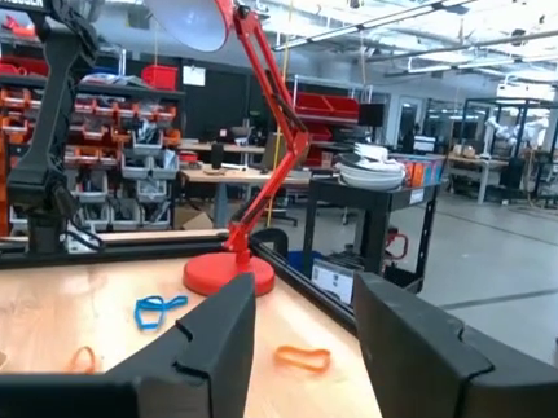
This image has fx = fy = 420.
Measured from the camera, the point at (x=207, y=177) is 7.8 feet away.
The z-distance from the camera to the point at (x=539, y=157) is 19.6 feet.
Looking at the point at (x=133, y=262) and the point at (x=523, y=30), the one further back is the point at (x=523, y=30).
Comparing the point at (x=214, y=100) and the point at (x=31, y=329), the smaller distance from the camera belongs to the point at (x=31, y=329).
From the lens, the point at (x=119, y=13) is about 15.1 feet away.
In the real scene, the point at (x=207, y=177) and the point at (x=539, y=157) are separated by 17.8 feet, point to point.
